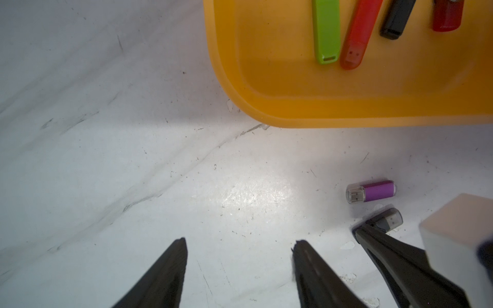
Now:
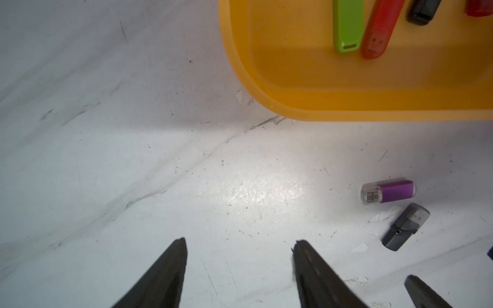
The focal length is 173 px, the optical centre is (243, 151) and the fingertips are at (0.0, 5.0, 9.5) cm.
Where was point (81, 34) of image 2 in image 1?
[80, 48]
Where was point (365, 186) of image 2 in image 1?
[350, 186]
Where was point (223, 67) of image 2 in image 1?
[214, 78]
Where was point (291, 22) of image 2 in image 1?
[275, 37]
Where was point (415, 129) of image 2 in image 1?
[393, 133]
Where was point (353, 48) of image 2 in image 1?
[333, 60]
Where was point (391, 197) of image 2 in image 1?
[373, 196]
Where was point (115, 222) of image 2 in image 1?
[113, 225]
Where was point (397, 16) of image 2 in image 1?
[370, 31]
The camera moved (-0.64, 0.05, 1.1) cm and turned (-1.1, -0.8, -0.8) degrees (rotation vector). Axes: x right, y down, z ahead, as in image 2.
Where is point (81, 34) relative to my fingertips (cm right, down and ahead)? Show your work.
Same point in image 1: (80, 48)
Lens distortion: small
With the camera's turn undone = (80, 48) rotated by (1.1, 0.8, 0.8) degrees = (84, 43)
Disparity in y = 43 - 34 = 9 px, too small to triangulate
Estimated depth ≈ 14.4 cm
Right of the camera ≈ -13.5 cm
Down from the camera ≈ -9.2 cm
From the fingertips = (right, down, depth) - fingertips = (-13.5, -9.2, 14.4) - (0.0, 5.0, 9.5) = (-13.5, -14.2, 4.9) cm
Is that point where the fingertips would close? no
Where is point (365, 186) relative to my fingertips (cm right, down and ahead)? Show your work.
Same point in image 1: (350, 186)
Lens distortion: small, but non-square pixels can throw off triangulation
Estimated depth ≈ 17.8 cm
Right of the camera ≈ 12.6 cm
Down from the camera ≈ 3.4 cm
From the fingertips = (right, down, depth) - fingertips = (12.6, 3.4, 17.8) - (0.0, 5.0, 9.5) = (12.6, -1.6, 8.3) cm
Is that point where the fingertips would close? no
